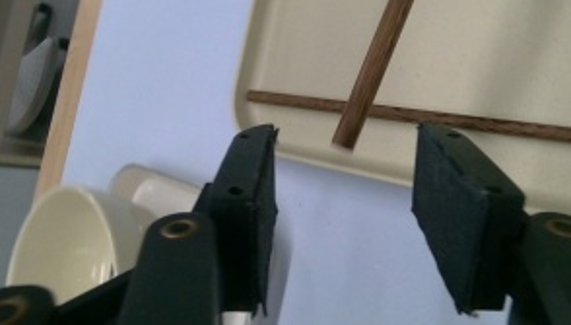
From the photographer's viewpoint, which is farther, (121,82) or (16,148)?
(16,148)

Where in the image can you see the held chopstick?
[389, 22]

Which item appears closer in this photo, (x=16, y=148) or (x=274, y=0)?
(x=274, y=0)

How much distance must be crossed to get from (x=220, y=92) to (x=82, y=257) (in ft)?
0.462

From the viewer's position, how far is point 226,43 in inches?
10.72

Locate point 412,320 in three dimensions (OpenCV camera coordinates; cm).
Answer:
(5.5, 6.7, 18.2)

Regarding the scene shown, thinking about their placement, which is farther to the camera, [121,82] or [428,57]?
[121,82]

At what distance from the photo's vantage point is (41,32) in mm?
1880

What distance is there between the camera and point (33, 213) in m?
0.260

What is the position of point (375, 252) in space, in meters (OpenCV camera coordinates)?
(0.042, 0.041, 0.195)

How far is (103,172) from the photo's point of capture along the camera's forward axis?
345 mm

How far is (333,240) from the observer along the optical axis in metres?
0.210

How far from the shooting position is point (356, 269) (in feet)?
0.660

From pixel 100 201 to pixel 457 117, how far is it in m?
0.177

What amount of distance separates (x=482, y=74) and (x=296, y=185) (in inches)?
4.21

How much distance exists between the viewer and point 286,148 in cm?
22.4

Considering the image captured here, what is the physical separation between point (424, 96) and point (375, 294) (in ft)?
0.303

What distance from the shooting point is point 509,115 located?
0.535ft
